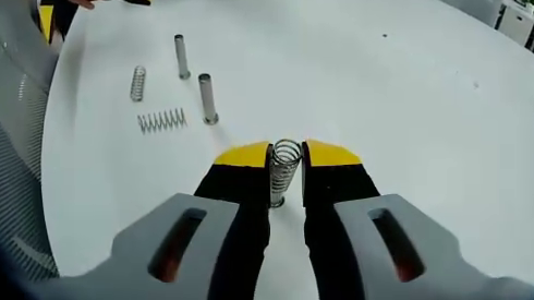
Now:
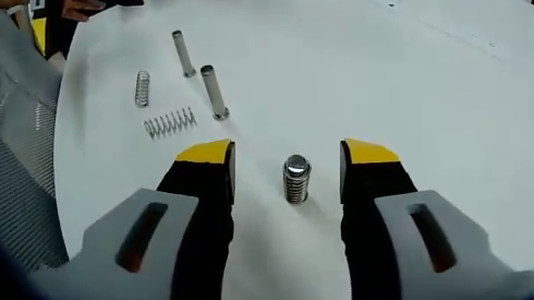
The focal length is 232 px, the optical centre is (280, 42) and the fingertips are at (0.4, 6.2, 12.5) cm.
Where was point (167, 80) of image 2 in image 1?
[162, 78]
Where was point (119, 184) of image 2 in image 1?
[107, 174]
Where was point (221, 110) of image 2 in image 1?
[212, 116]
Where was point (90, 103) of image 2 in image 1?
[83, 89]
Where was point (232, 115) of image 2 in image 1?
[221, 121]
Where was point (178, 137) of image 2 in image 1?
[168, 135]
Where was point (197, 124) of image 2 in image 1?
[188, 125]
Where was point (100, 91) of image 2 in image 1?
[94, 78]
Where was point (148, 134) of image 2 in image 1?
[140, 129]
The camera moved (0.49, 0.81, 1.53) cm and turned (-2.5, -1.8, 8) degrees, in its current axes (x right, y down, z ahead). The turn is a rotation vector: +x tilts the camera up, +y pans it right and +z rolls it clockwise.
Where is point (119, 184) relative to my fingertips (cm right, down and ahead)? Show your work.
Match in image 1: (107, 174)
Lens distortion: too large to triangulate
Estimated depth ≈ 13.6 cm
Right of the camera ≈ -14.1 cm
Down from the camera ≈ 12.5 cm
From the fingertips = (right, down, depth) - fingertips = (-14.1, 12.5, 13.6) - (0.4, 6.2, 12.5) = (-14.5, 6.3, 1.1) cm
Between the fingers? no
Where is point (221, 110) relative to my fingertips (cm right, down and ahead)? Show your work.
Match in image 1: (212, 116)
Lens distortion: too large to triangulate
Estimated depth ≈ 20.6 cm
Right of the camera ≈ -5.5 cm
Down from the camera ≈ 6.4 cm
From the fingertips = (right, down, depth) - fingertips = (-5.5, 6.4, 20.6) - (0.4, 6.2, 12.5) = (-5.9, 0.2, 8.1) cm
Between the fingers? no
